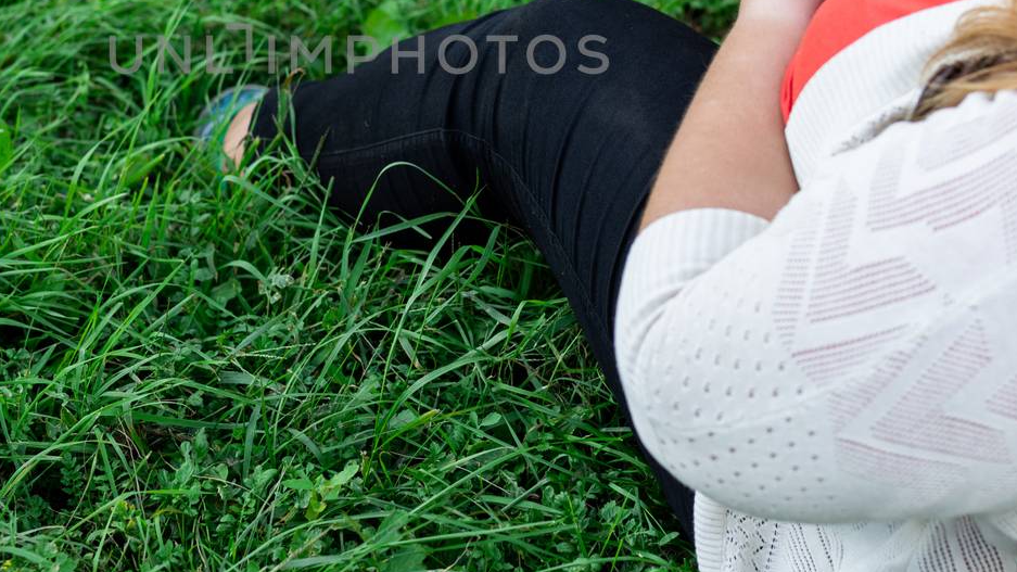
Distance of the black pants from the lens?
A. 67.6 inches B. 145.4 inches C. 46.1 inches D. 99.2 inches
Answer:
C
